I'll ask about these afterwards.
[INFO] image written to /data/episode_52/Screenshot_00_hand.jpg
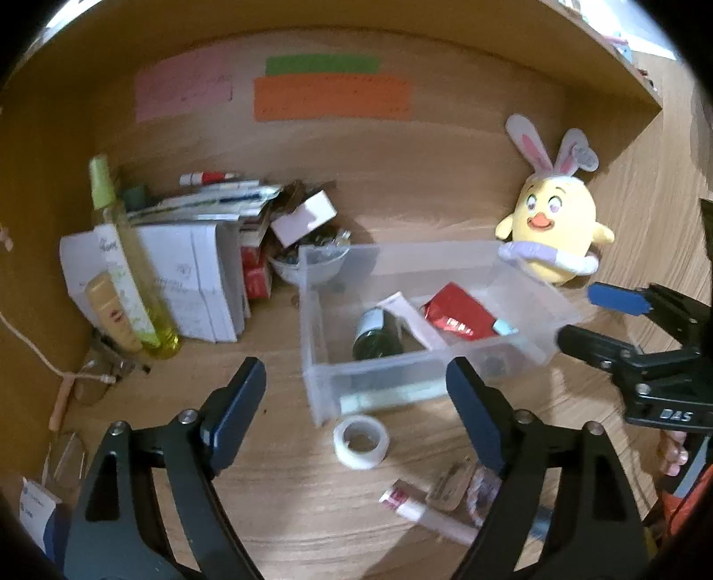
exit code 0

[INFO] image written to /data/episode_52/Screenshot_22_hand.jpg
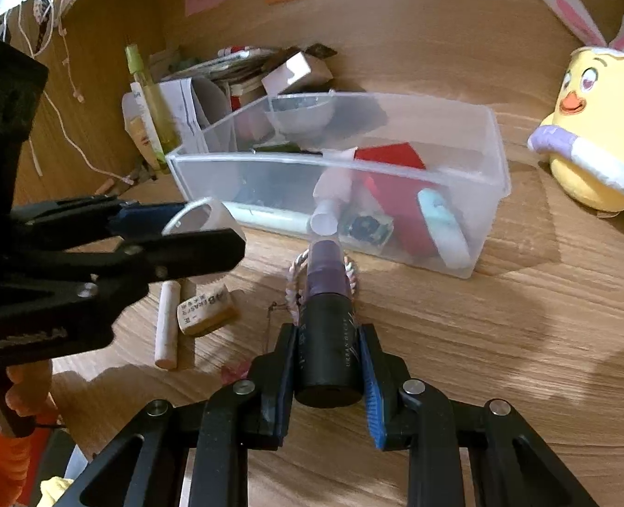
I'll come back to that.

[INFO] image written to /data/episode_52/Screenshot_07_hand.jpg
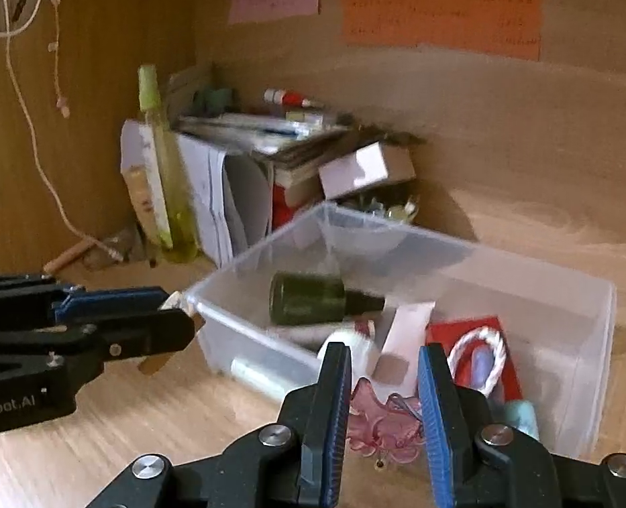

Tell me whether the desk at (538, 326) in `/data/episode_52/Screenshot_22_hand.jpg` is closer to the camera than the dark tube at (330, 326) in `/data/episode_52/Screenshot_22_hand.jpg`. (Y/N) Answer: N.
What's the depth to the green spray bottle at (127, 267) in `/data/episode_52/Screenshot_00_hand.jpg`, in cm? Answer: Maybe 18.2 centimeters.
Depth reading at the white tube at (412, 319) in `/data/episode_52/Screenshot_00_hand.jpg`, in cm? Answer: That's 29.1 centimeters.
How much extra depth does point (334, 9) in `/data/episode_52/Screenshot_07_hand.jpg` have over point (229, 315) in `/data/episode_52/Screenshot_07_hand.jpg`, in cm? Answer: Approximately 14.3 centimeters.
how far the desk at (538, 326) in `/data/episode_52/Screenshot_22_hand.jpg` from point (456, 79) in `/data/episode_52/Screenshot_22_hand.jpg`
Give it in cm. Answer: Straight line: 31.7 centimeters.
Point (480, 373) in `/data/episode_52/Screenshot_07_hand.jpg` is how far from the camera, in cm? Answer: I'd say 23.8 centimeters.
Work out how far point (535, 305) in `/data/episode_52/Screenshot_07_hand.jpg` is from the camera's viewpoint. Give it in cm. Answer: The camera is 28.3 centimeters from point (535, 305) in `/data/episode_52/Screenshot_07_hand.jpg`.
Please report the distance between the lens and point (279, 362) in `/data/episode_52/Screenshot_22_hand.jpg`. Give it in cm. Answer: Point (279, 362) in `/data/episode_52/Screenshot_22_hand.jpg` sits about 9.1 centimeters away.
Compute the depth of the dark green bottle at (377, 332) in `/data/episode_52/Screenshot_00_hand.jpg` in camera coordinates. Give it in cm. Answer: About 21.2 centimeters from the camera.
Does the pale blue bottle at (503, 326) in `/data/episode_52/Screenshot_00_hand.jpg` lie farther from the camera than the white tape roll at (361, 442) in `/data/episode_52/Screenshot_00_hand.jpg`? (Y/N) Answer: Y.
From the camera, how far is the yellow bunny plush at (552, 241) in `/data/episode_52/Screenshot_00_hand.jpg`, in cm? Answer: Roughly 31.5 centimeters.
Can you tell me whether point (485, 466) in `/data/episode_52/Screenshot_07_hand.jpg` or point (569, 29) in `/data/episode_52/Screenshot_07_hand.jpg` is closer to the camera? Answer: Point (485, 466) in `/data/episode_52/Screenshot_07_hand.jpg` is nearer the lens.
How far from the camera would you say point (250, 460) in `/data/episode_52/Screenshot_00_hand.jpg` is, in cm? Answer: I'd estimate 16.9 centimeters.
